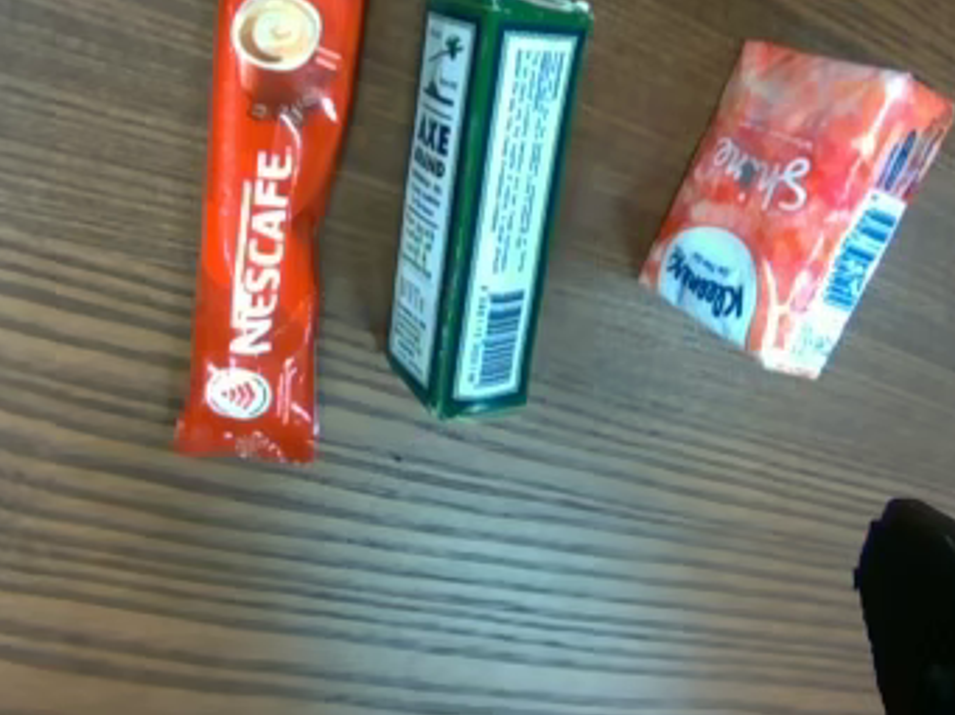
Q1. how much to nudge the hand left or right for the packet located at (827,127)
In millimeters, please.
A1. 97mm right

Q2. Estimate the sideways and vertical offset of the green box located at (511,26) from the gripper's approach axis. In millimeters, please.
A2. 19mm right and 29mm up

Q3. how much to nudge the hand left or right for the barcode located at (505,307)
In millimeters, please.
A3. 20mm right

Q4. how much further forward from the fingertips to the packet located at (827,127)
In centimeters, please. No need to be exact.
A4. 13cm

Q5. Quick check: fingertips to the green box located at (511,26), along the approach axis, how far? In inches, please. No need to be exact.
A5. 4in

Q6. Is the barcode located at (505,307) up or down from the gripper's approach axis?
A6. down

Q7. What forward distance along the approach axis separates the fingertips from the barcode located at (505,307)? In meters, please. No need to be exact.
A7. 0.11m

